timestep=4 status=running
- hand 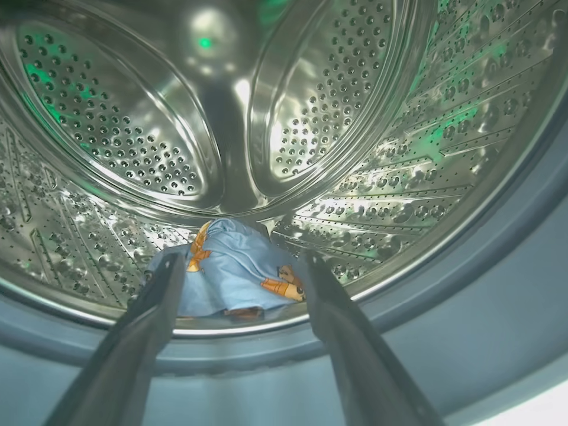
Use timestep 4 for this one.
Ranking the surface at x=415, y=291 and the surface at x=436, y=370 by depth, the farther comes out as the surface at x=415, y=291.
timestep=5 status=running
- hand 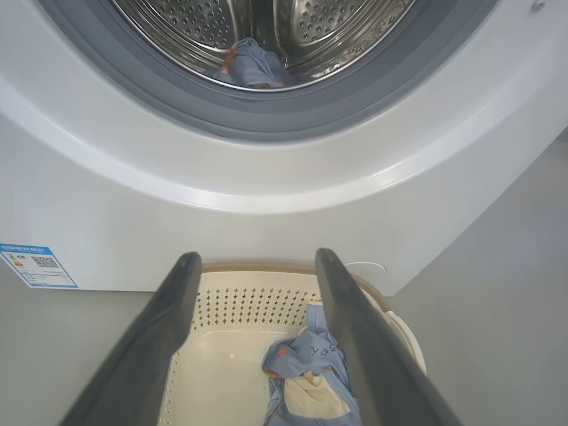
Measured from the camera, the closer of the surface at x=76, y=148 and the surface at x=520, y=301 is the surface at x=76, y=148.
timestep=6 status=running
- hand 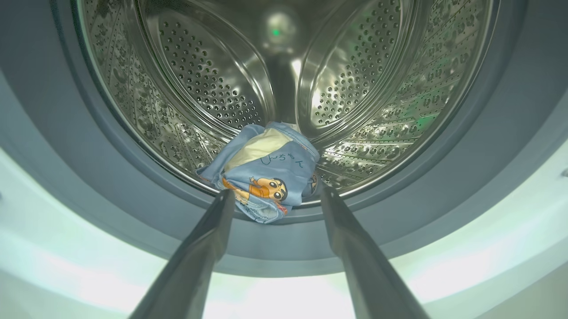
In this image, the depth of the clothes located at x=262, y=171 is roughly twenty-four centimetres.
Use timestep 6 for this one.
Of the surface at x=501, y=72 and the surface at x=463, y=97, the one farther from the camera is the surface at x=463, y=97.
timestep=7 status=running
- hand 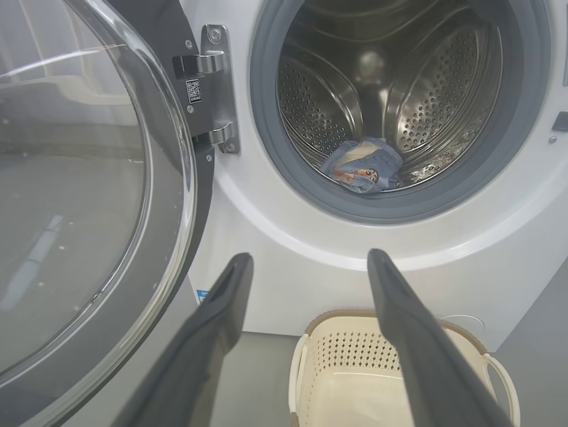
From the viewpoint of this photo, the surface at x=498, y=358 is fifty centimetres away.
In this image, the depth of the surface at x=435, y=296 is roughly forty-four centimetres.
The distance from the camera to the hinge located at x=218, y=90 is thirty-two centimetres.
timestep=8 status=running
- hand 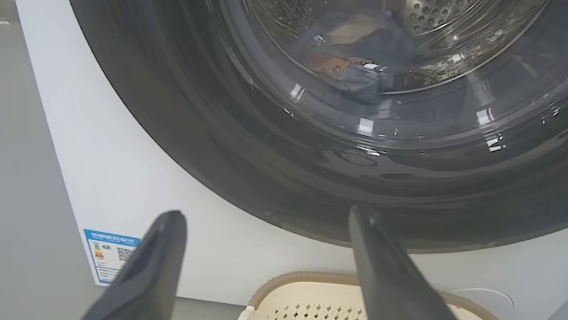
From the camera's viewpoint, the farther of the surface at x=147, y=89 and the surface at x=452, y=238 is the surface at x=452, y=238.
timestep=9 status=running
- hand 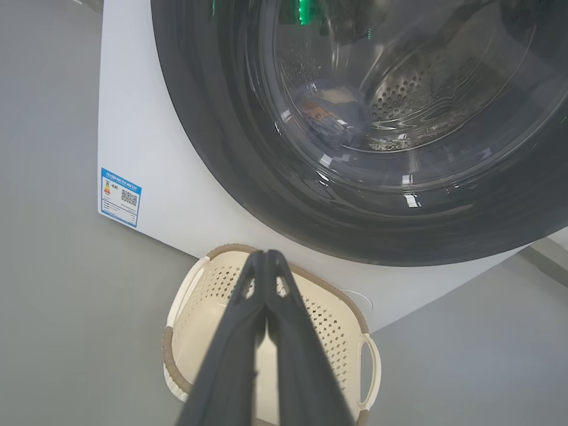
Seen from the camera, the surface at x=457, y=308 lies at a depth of eighty centimetres.
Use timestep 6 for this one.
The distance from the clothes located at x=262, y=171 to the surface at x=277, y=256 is nine centimetres.
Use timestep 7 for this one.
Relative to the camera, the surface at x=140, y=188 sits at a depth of twenty-six centimetres.
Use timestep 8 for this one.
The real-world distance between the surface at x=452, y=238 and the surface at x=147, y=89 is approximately twenty-seven centimetres.
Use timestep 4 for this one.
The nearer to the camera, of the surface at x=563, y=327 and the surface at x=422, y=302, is the surface at x=563, y=327.
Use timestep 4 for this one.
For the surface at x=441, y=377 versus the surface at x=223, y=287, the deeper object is the surface at x=223, y=287.
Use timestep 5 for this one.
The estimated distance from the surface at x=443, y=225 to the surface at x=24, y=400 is fifty-six centimetres.
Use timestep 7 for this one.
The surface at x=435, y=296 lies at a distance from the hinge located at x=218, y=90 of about forty-three centimetres.
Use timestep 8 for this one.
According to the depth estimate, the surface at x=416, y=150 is thirty-five centimetres from the camera.
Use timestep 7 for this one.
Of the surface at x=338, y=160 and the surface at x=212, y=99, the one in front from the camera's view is the surface at x=212, y=99.
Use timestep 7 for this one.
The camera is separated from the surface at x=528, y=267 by thirty-eight centimetres.
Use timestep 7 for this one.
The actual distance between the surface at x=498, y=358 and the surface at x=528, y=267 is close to twenty-three centimetres.
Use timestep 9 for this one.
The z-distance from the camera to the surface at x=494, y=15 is twenty-four centimetres.
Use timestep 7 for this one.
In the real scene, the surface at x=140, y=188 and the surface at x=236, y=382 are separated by forty centimetres, point to point.
